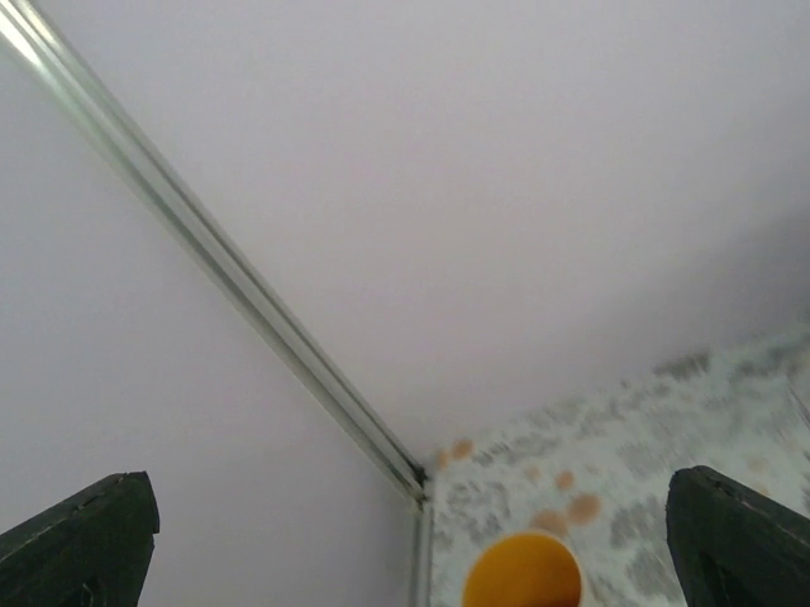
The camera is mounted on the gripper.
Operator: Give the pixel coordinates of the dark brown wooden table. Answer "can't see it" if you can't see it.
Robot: can't see it
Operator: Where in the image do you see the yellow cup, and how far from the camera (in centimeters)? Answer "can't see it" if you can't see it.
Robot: 524,576, 39.3 centimetres
